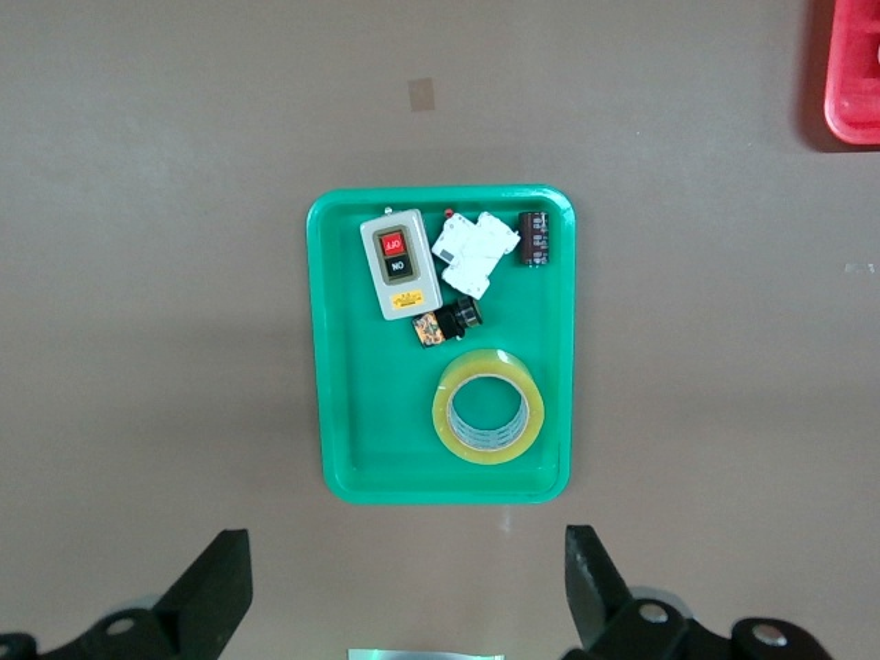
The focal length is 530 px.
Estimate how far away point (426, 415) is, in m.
0.586
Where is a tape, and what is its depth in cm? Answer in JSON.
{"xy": [477, 446], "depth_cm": 54.8}
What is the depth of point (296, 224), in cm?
54.9
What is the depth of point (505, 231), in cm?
51.1
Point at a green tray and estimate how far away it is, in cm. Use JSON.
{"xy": [387, 457], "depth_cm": 59.8}
